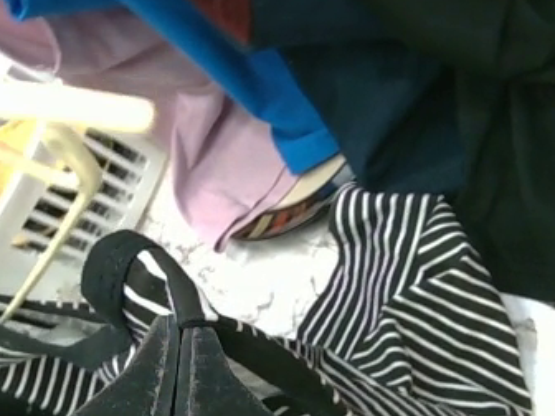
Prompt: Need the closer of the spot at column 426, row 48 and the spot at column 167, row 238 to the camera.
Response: The spot at column 426, row 48

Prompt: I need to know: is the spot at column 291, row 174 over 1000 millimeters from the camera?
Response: No

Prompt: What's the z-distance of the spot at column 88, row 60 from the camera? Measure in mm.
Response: 526 millimeters

